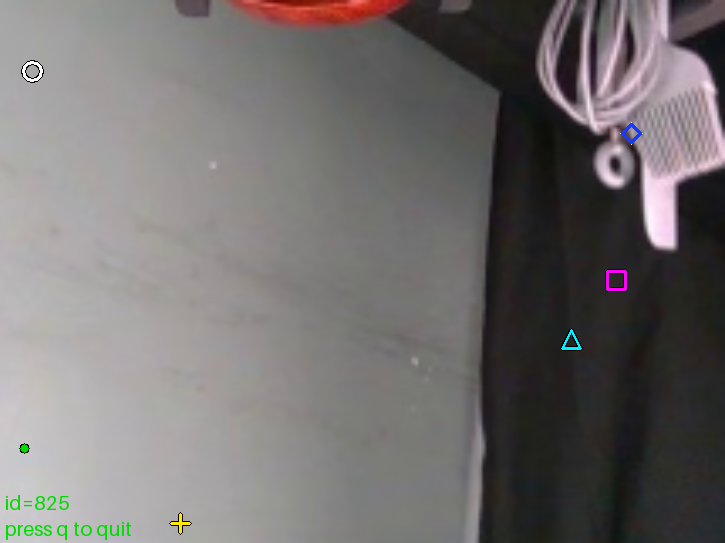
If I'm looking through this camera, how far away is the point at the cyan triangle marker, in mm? roughly 882 mm
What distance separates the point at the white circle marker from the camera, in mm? roughly 667 mm
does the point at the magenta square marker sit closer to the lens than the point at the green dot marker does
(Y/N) N
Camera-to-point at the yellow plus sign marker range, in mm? roughly 656 mm
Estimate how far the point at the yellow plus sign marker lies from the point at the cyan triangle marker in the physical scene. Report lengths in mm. roughly 531 mm
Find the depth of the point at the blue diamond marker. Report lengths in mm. roughly 270 mm
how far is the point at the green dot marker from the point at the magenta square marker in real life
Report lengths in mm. roughly 722 mm
